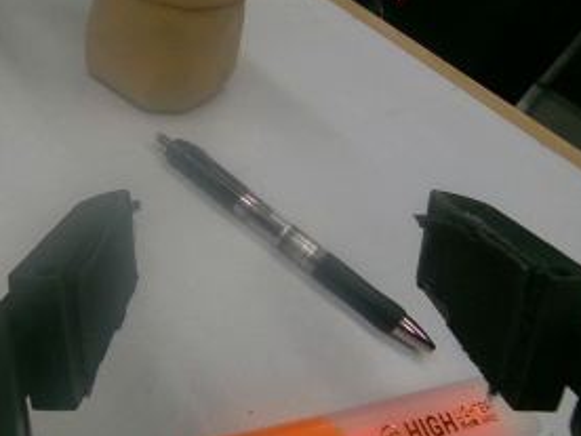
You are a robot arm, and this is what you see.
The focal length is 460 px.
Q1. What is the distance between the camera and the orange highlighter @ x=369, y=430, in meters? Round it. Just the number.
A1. 0.14

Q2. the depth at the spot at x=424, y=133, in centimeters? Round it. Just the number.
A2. 32

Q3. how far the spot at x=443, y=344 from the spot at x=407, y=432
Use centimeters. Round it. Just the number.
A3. 6

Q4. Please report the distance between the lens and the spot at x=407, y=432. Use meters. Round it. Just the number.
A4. 0.14

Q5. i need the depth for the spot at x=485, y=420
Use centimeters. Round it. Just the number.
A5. 16

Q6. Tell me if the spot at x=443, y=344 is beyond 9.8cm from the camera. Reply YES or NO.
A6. YES.

